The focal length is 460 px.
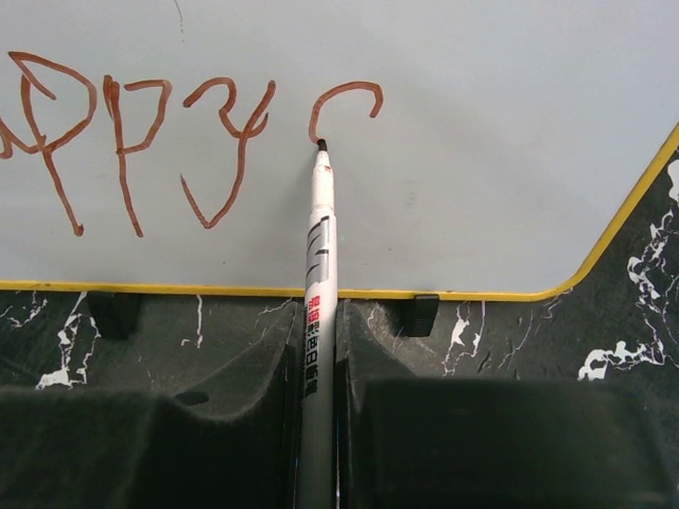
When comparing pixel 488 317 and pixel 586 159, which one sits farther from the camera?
pixel 488 317

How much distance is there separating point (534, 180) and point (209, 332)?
18.2 centimetres

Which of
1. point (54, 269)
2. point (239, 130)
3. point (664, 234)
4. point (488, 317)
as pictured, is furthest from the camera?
point (664, 234)

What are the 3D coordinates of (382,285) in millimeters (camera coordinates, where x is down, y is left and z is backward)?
(16, -22, -237)

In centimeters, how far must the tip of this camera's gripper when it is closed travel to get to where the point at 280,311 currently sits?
11.7

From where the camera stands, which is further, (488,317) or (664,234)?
(664,234)

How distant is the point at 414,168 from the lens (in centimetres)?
18.8

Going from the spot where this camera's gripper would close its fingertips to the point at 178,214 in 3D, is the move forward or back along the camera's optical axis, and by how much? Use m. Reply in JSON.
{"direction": "forward", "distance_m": 0.050}

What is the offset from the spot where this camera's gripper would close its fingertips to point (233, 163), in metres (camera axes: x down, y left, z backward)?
(-0.055, 0.036, -0.034)

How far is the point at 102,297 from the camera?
0.218 metres

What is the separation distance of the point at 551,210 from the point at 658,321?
0.508 feet

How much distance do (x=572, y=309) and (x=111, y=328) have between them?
0.875ft

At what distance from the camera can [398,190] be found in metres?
0.196

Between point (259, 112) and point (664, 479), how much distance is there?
16.3 centimetres

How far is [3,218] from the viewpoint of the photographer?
0.642ft

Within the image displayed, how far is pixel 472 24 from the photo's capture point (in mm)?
151

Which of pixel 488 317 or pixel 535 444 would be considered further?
pixel 488 317

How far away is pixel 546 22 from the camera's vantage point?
0.151 metres

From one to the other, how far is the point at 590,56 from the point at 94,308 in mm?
236

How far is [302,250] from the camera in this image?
0.217 metres

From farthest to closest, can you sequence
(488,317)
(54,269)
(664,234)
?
(664,234)
(488,317)
(54,269)

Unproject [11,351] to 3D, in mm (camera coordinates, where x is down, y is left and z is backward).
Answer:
(51, 171, -239)

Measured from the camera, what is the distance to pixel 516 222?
21.2cm

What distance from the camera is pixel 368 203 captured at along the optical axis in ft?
0.656

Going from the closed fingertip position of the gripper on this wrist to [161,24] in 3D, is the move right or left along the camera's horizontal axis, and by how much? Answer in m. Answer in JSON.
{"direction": "left", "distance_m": 0.051}

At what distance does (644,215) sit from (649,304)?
0.060 meters

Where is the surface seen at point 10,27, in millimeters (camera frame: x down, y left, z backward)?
(-72, 103, -145)
